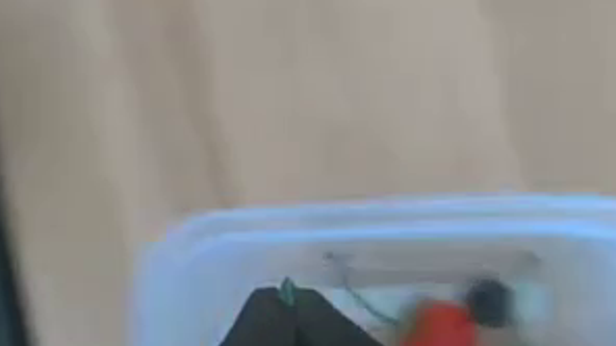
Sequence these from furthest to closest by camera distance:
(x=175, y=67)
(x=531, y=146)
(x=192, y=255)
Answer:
(x=175, y=67) > (x=531, y=146) > (x=192, y=255)

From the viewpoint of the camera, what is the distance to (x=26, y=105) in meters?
0.256

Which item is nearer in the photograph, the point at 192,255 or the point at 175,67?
the point at 192,255

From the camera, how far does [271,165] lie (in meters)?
0.237

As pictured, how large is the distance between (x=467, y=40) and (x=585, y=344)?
102 mm

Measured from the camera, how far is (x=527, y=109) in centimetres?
22.2

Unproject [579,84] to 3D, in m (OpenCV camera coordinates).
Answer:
(0.083, -0.027, 0.219)

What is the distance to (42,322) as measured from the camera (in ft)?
0.831

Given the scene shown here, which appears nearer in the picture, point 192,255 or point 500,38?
point 192,255

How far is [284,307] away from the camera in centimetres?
9.6

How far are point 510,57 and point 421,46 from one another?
0.091 ft

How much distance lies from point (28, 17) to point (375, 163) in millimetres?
146

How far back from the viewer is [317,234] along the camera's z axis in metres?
0.153

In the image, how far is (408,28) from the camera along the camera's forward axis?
0.754 feet

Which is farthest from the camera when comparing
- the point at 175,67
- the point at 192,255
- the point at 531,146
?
the point at 175,67

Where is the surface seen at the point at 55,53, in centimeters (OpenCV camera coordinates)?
(-9.8, -4.6, 25.4)

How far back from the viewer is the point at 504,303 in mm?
217

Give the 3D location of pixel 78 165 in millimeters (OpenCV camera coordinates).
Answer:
(-88, -3, 252)

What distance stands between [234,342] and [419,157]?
155 mm

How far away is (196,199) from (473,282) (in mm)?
99

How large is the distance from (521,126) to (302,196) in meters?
0.074

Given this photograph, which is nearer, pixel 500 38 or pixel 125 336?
pixel 500 38

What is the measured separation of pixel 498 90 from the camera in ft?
0.735
